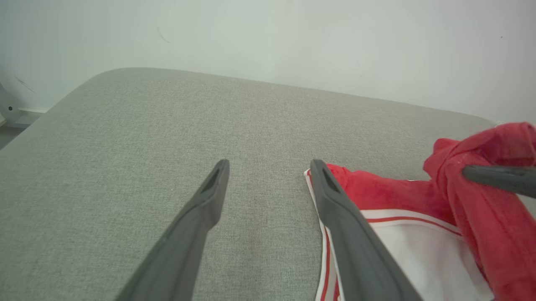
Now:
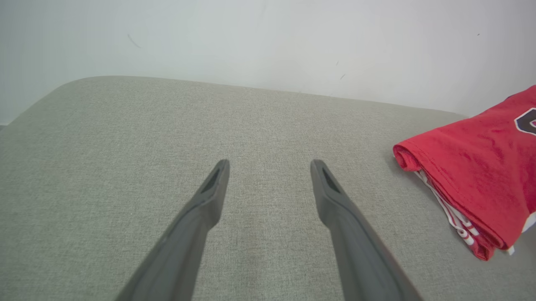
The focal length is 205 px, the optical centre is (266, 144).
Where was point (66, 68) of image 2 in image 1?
[98, 59]
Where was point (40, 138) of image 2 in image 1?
[84, 120]
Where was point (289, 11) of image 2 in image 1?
[312, 10]
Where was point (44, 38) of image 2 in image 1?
[78, 30]
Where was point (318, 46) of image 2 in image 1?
[339, 44]
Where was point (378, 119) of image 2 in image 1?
[398, 117]
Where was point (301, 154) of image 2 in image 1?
[324, 145]
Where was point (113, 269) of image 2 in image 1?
[158, 236]
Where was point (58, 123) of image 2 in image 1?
[100, 108]
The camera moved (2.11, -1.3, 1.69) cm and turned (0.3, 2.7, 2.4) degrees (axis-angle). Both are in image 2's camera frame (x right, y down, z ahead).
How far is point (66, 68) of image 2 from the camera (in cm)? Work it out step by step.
In image 1: (98, 59)
Lens distortion: too large to triangulate
Depth ≈ 50.5 cm
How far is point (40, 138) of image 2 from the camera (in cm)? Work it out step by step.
In image 1: (84, 120)
Lens distortion: too large to triangulate
Depth ≈ 24.1 cm
